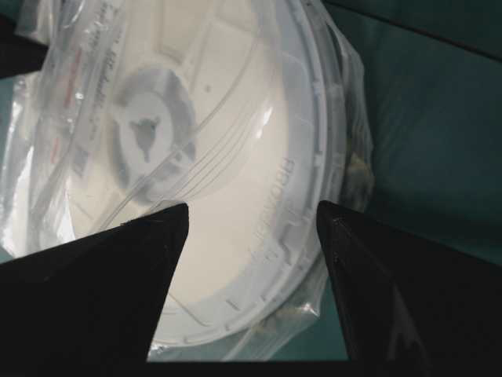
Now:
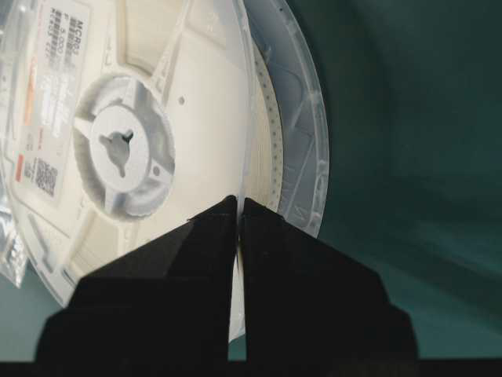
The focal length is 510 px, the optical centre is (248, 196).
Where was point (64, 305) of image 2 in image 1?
on the gripper
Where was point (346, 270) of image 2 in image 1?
on the gripper
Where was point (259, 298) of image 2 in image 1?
on the gripper
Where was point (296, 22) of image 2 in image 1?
moved
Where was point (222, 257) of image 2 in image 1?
on the gripper
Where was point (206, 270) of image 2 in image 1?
on the gripper
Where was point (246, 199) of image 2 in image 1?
moved
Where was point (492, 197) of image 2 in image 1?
out of view
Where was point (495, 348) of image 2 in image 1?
out of view
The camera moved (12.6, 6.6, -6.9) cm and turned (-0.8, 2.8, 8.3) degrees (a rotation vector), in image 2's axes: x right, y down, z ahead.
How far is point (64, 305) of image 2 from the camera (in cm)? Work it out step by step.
In image 1: it moves with the camera, so can't triangulate
Depth ≈ 8.2 cm
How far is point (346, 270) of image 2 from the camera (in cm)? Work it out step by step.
In image 1: it moves with the camera, so can't triangulate
Depth ≈ 8.7 cm
